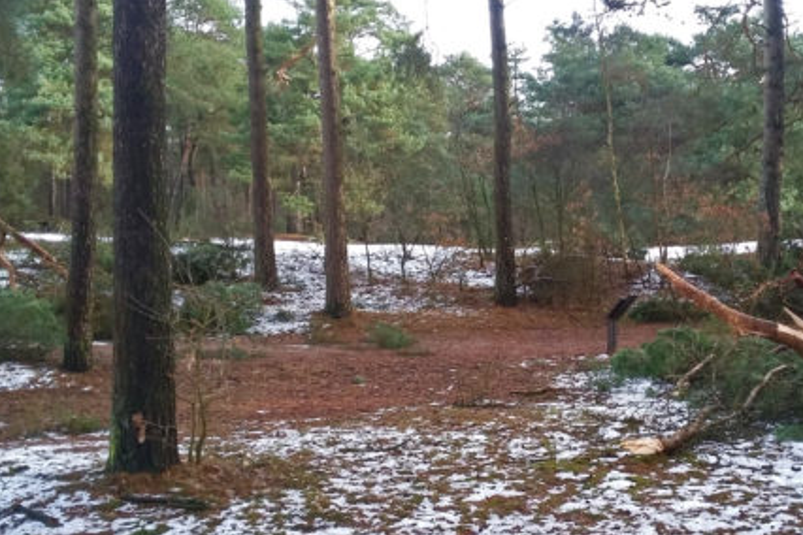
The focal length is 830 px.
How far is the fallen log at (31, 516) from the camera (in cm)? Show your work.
Edges: (10, 506), (60, 524)
Actual size ≈ 28.7 cm
Size in the image = sqrt((60 - 10)^2 + (524 - 506)^2) = 53 px
Depth = focal length * actual size / size in the image = 830 * 28.7 / 53 = 449.5 cm
